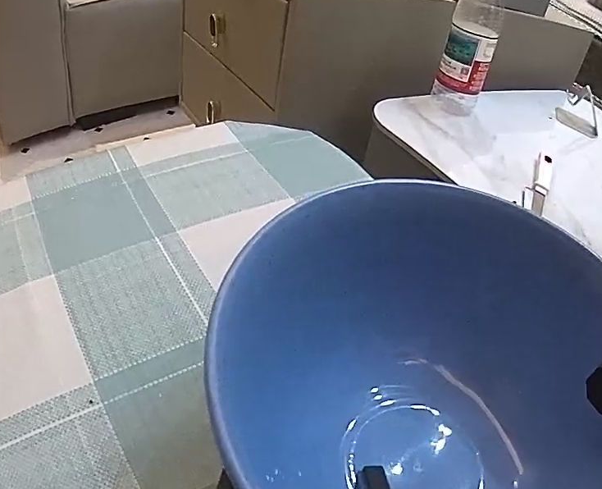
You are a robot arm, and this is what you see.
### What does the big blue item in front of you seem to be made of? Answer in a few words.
Glazed ceramic, by the look of it

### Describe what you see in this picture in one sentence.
A large glossy blue bowl is held close to the camera above a table with a green and white checked cloth, with a white marbled surface, a plastic bottle and grey drawers behind it.

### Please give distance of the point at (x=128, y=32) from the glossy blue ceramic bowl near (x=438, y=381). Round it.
about 111 centimetres

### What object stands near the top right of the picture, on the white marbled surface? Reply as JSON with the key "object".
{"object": "clear plastic bottle with a red and green label"}

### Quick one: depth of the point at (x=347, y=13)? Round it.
about 62 centimetres

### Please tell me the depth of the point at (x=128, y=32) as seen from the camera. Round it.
about 105 centimetres

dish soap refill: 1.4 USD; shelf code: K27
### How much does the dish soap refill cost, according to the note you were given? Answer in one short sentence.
The dish soap refill costs 1.4 USD.

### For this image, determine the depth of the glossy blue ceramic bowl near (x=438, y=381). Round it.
about 20 centimetres

